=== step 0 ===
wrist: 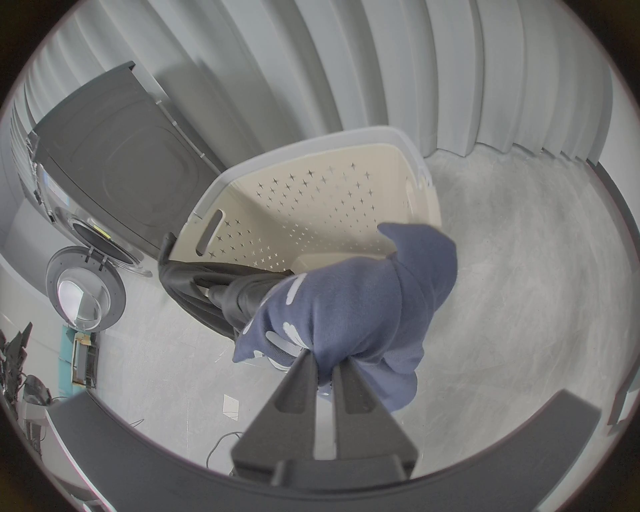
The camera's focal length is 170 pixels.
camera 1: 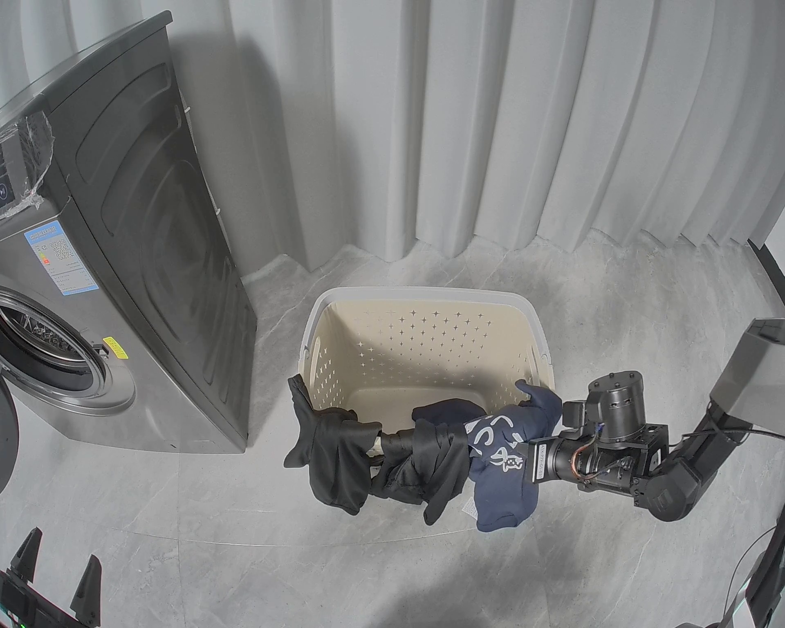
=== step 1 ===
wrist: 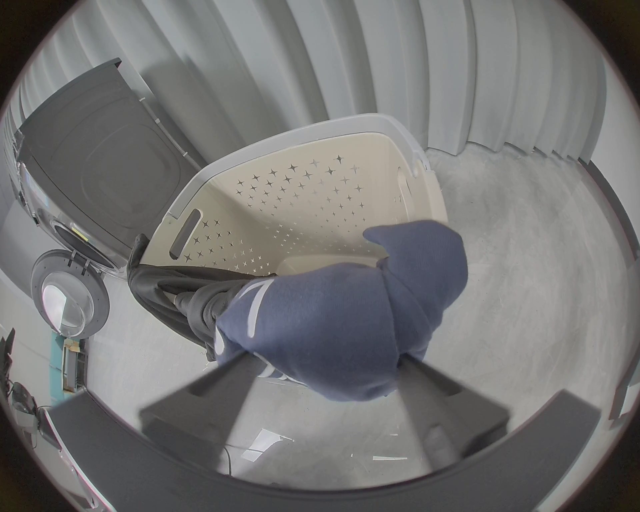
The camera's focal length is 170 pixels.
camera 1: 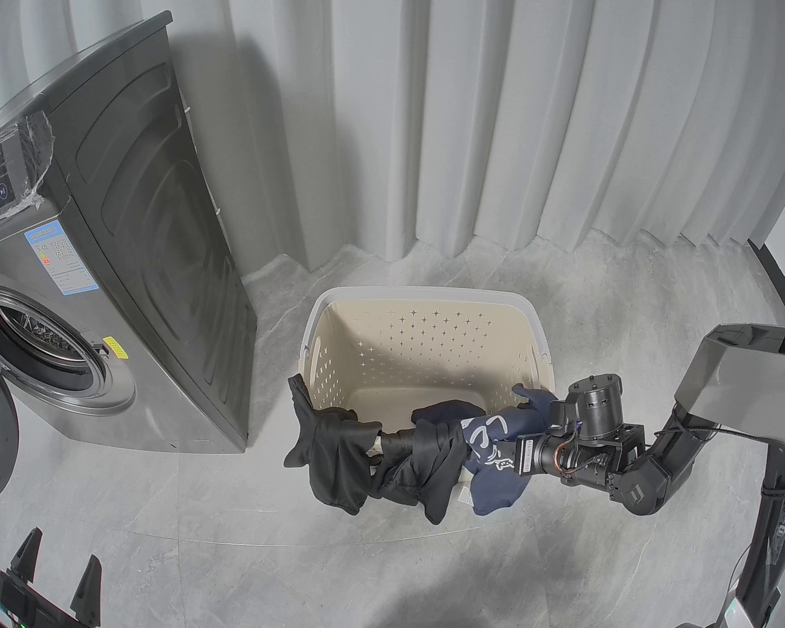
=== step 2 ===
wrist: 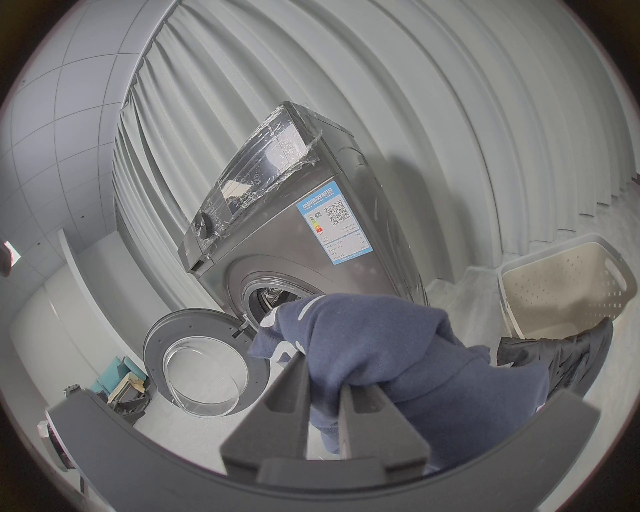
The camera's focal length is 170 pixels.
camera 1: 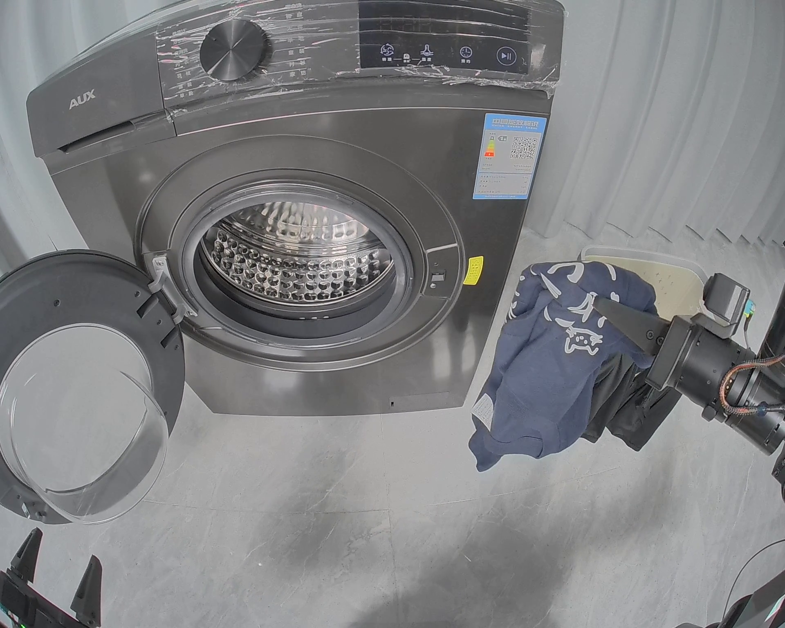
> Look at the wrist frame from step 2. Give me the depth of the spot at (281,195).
Close to 0.242 m.
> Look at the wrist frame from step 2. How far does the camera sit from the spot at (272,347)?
About 0.093 m from the camera.
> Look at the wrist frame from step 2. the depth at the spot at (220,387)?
Roughly 0.474 m from the viewpoint.
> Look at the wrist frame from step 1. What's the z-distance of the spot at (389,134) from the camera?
I'd estimate 0.168 m.
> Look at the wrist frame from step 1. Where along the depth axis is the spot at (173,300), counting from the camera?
Depth: 0.170 m.
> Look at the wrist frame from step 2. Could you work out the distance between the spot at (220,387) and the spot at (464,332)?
~0.956 m
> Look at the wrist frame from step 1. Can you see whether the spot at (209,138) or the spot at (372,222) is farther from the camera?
The spot at (209,138) is more distant.
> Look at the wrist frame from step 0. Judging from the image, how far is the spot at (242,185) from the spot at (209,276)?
It's about 0.230 m.
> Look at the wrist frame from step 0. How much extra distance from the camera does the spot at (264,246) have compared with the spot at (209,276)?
Estimated 0.242 m.
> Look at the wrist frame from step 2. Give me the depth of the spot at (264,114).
Roughly 0.664 m.
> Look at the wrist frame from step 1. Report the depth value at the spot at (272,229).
I'd estimate 0.438 m.
